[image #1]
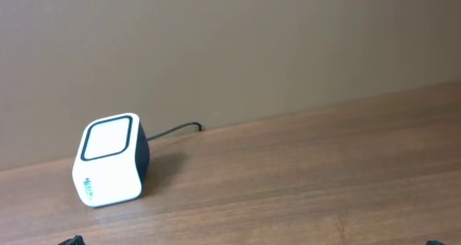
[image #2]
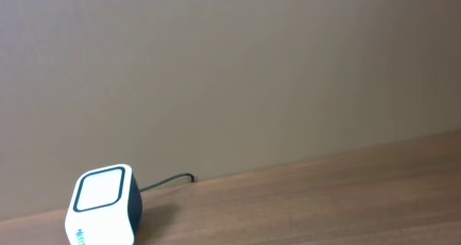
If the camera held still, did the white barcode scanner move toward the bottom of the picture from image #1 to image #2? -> Yes
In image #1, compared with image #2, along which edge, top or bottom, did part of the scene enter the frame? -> Bottom
